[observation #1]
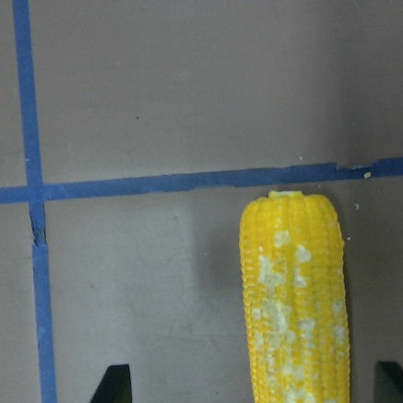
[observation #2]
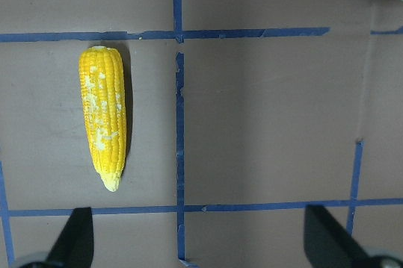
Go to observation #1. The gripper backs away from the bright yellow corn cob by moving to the left.
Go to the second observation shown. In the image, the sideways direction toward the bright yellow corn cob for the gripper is left.
